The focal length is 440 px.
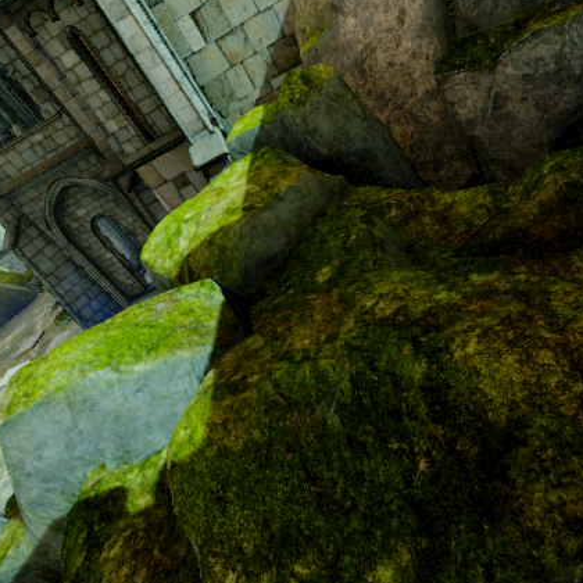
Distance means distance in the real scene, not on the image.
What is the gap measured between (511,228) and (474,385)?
2088mm

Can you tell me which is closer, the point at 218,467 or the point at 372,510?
the point at 372,510

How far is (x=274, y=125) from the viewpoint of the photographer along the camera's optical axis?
6813mm

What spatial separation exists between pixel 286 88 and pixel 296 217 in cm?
244

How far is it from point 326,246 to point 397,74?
4016mm

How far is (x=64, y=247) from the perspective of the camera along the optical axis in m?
14.8

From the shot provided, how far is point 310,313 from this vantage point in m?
3.52

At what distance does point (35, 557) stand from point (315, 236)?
406 cm

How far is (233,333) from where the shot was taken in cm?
403

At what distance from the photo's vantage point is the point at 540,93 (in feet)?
19.3

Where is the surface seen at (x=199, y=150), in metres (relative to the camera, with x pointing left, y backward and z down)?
(1.94, -10.10, -3.06)

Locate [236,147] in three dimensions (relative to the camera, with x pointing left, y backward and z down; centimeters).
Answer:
(80, -710, -222)

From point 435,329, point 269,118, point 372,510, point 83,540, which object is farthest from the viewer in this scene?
point 269,118

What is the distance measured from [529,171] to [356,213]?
1.86 m

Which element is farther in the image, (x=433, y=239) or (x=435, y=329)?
(x=433, y=239)

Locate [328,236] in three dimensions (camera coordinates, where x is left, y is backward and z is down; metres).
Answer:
(-0.44, -4.98, -0.61)

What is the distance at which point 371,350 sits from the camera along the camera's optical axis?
2720mm

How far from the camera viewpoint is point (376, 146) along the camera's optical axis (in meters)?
6.52

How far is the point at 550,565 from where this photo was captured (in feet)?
5.17

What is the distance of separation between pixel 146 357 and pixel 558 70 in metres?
6.18

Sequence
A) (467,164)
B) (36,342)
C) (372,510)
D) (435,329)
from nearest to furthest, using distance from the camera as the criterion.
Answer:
1. (372,510)
2. (435,329)
3. (467,164)
4. (36,342)

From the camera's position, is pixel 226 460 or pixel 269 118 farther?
pixel 269 118

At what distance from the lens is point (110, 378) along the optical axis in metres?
3.78
